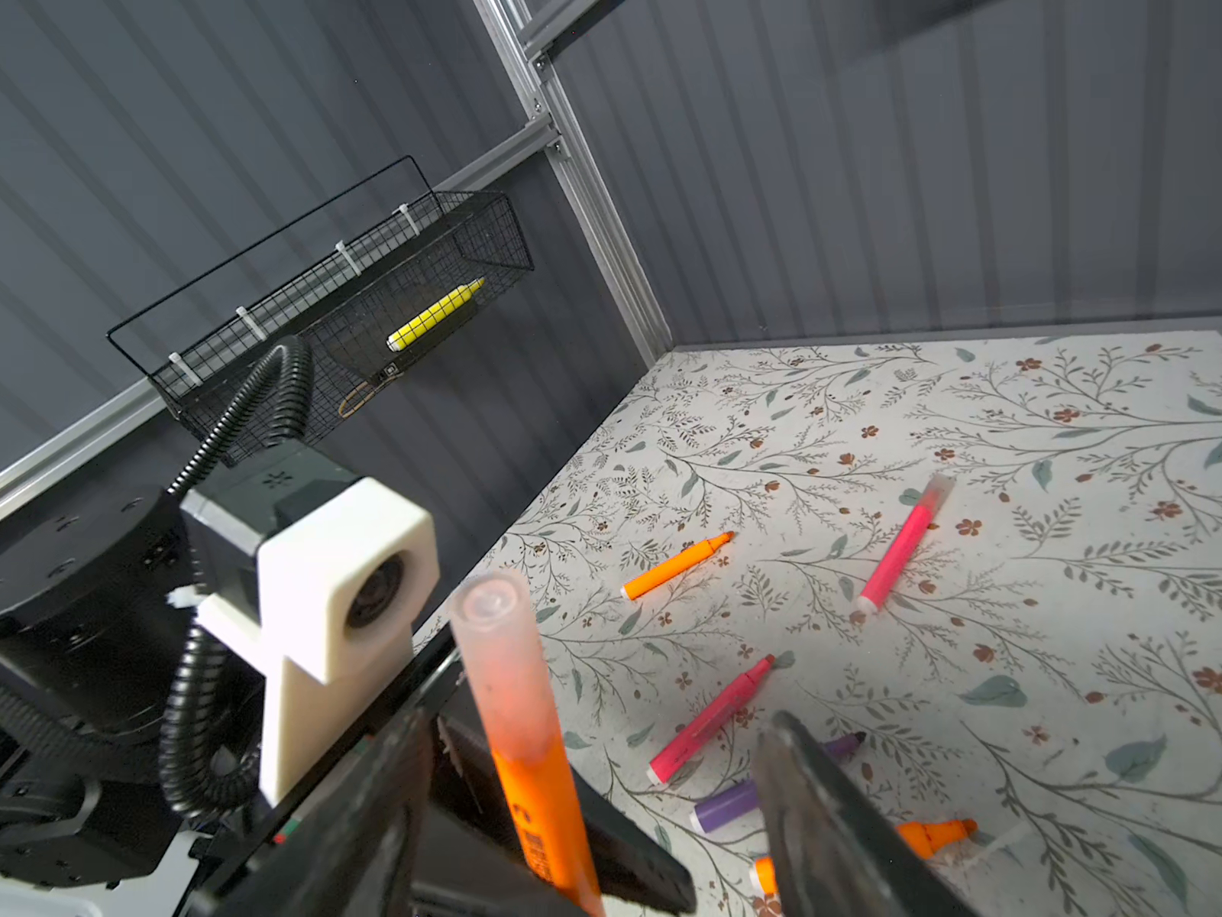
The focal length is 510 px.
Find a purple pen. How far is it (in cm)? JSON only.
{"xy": [731, 804], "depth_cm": 32.7}
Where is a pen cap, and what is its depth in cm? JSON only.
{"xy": [492, 619], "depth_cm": 9.2}
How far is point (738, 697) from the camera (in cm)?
37.7
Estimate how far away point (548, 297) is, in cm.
79.1
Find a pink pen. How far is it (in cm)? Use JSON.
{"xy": [685, 746], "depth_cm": 36.8}
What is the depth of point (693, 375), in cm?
77.6
